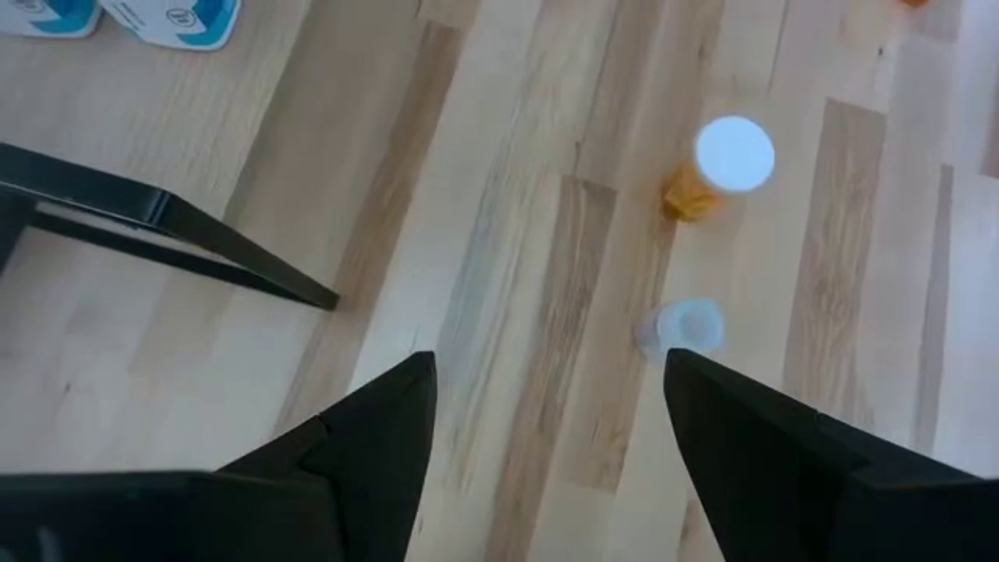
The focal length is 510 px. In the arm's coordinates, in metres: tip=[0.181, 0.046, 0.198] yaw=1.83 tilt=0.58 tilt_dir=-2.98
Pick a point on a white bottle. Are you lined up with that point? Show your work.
White bottle: at (181, 24)
Going straight down, the gripper lands at: (501, 394)
Error right in the image ≈ -0.117 m
Error up in the image ≈ 0.120 m
Image right, in the arm's axes = (cos(yaw), sin(yaw)) = (cos(1.83), sin(1.83)) = (-0.256, 0.967)
Image up, in the arm's axes = (-sin(yaw), cos(yaw)) = (-0.967, -0.256)
Move = error right × image right + error up × image up = -0.117 × (-0.256, 0.967) + 0.120 × (-0.967, -0.256) = (-0.086, -0.144) m
Target = tip + move = (0.181, 0.046) + (-0.086, -0.144) = (0.095, -0.098) m
Length of the move = √((-0.086)² + (-0.144)²) = 0.168 m
Lined up (within 0.02 m)? 0.168 ≥ 0.02, so no
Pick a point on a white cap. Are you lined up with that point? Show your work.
White cap: at (734, 147)
Going straight down, the gripper lands at: (501, 394)
Error right in the image ≈ 0.128 m
Error up in the image ≈ 0.134 m
Image right, in the arm's axes = (cos(yaw), sin(yaw)) = (cos(1.83), sin(1.83)) = (-0.256, 0.967)
Image up, in the arm's axes = (-sin(yaw), cos(yaw)) = (-0.967, -0.256)
Move = error right × image right + error up × image up = 0.128 × (-0.256, 0.967) + 0.134 × (-0.967, -0.256) = (-0.162, 0.089) m
Target = tip + move = (0.181, 0.046) + (-0.162, 0.089) = (0.019, 0.135) m
Length of the move = √((-0.162)² + 0.089²) = 0.185 m
Lined up (within 0.02 m)? 0.185 ≥ 0.02, so no
